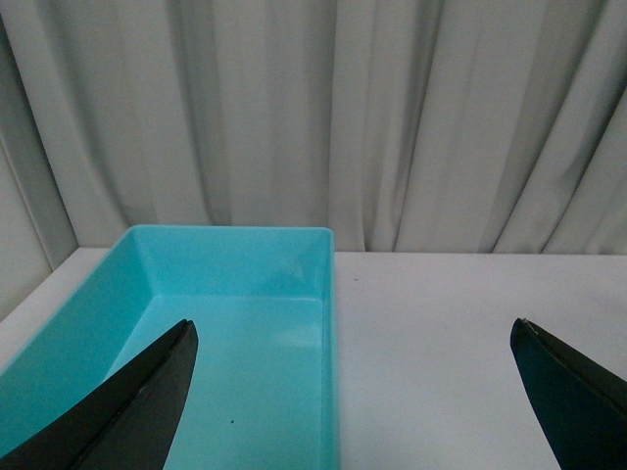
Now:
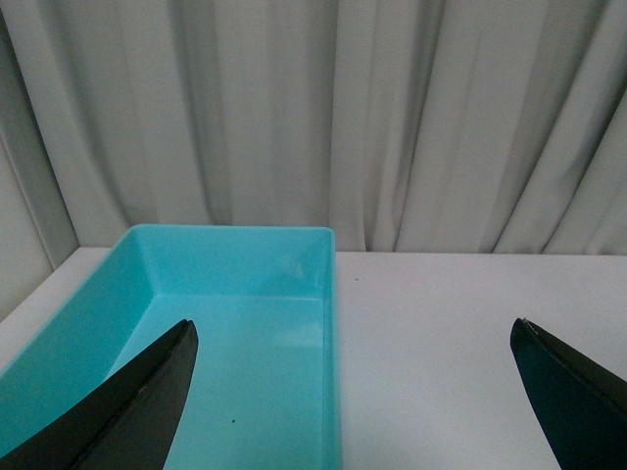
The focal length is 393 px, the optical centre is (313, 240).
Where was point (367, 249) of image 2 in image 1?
[367, 249]
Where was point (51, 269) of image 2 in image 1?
[50, 270]
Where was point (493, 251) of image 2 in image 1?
[492, 250]
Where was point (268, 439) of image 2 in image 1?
[267, 439]
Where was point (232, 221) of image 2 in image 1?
[231, 222]
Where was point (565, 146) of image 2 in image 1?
[564, 145]
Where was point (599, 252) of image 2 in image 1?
[598, 251]
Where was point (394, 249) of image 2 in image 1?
[393, 249]
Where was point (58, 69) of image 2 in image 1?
[56, 69]
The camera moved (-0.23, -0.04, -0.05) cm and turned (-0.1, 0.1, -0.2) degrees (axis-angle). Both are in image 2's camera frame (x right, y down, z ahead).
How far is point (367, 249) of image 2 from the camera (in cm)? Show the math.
Match in image 1: (367, 249)
Lens distortion: small
Corrected for the turn = (367, 249) rotated by (0.1, -0.1, 0.2) degrees = (366, 248)
Shift in x = 366 - 367 = -1 px, too small to triangulate
Estimated depth ≈ 60.9 cm
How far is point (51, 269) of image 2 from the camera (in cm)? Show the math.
Match in image 1: (50, 270)
Lens distortion: small
Corrected for the turn = (50, 270) rotated by (0.1, -0.1, 0.2) degrees = (49, 268)
Shift in x = 49 - 51 = -2 px, too small to triangulate
Estimated depth ≈ 55.5 cm
